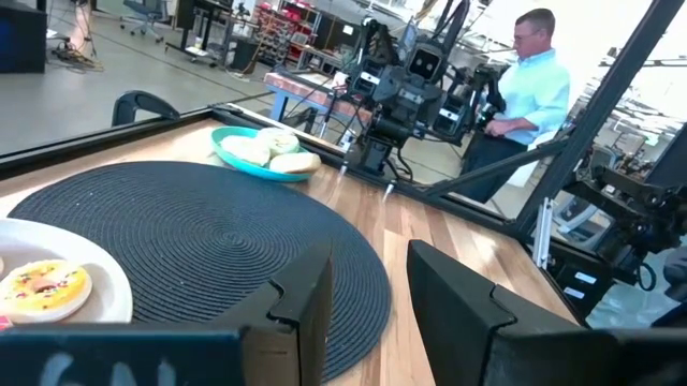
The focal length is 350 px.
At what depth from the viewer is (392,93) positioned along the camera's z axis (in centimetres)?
54.7

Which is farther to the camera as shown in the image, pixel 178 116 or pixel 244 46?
pixel 244 46

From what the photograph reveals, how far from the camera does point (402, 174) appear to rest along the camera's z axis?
80.1cm

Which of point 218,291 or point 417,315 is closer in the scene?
point 417,315

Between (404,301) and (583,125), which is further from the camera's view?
(583,125)

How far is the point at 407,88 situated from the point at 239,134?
32.4 cm

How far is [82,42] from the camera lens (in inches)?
110.30

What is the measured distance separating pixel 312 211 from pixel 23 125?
216.4 centimetres

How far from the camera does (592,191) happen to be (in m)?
0.75

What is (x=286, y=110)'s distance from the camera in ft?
6.11

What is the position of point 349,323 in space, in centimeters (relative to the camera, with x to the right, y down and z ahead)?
(0.3, 12.4, 33.9)

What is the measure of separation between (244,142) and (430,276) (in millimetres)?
561

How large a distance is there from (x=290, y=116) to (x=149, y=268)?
164.9 centimetres

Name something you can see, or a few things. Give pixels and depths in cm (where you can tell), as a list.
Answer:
- yellow donut (43, 284): 22.6 cm
- person (525, 74)

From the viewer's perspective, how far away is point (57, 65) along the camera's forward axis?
2.74m

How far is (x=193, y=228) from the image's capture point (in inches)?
15.02

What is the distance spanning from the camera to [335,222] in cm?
52.1

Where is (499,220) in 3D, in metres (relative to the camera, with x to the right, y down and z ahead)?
(0.350, 0.055, 0.790)
